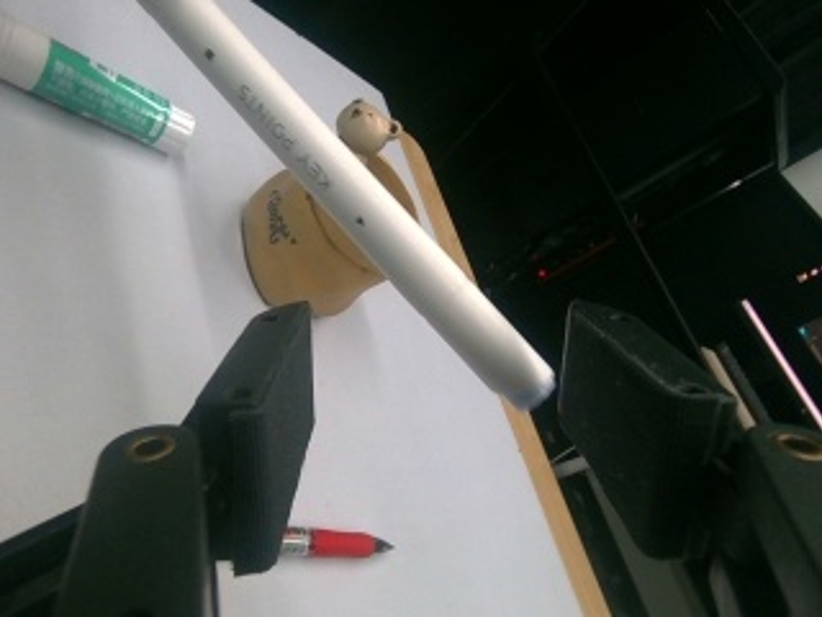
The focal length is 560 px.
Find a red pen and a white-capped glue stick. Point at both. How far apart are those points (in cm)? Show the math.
Red pen: pixel (306, 541), depth ≈ 23.8 cm
White-capped glue stick: pixel (6, 50), depth ≈ 22.7 cm
Offset across the image ≈ 23.9 cm
Depth offset = 23.8 − 22.7 = 1.1 cm
Total distance = √(offset across the image² + depth offset²) = √(23.9² + 1.1²) = 23.9 cm
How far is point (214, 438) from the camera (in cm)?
6.5
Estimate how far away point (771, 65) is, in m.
1.291
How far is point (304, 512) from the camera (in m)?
0.257
